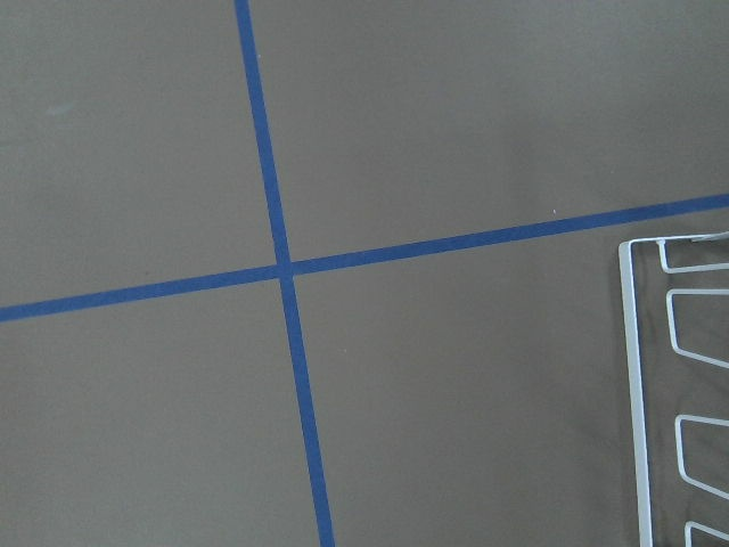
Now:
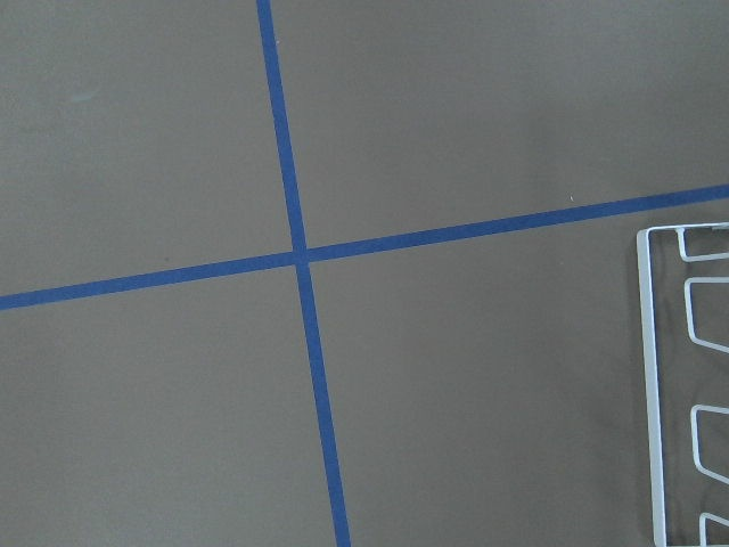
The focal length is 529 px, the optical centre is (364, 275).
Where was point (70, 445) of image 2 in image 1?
[115, 416]
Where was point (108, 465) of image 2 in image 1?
[152, 438]
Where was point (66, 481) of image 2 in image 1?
[110, 452]
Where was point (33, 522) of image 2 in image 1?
[77, 491]
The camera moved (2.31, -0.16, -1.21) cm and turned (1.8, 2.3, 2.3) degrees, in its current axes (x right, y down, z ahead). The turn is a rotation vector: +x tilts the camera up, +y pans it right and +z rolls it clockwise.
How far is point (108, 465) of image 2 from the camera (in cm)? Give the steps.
Match in image 1: (152, 438)
Lens distortion: small
Without the rotation = (152, 438) rotated by (-1.8, -2.3, -2.3) degrees = (132, 468)
Disparity in x = 132 - 108 = 24 px
Pixels from centre = 132 - 364 = -232 px
Depth = (focal length * move right - pixels from centre * move ahead) / disparity = (529 * 2.31 - (-232) * (-1.21)) / 24 = (1221.99 - 280.72) / 24 = 941.27 / 24 = 39.2 cm
